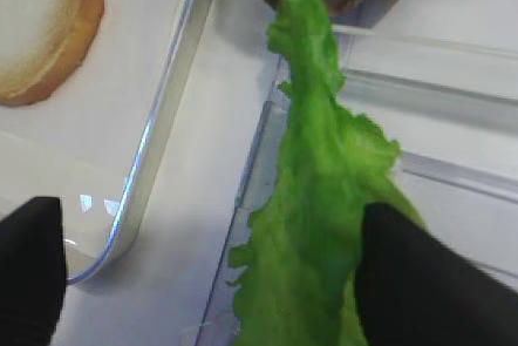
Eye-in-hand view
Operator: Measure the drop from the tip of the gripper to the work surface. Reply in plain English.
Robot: I'd estimate 0.104 m.
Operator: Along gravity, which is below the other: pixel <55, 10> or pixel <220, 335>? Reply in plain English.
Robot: It's pixel <220, 335>.
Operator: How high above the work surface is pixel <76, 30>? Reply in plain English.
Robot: It's 0.018 m up.
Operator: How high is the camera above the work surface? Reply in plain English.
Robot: The camera is at 0.214 m.
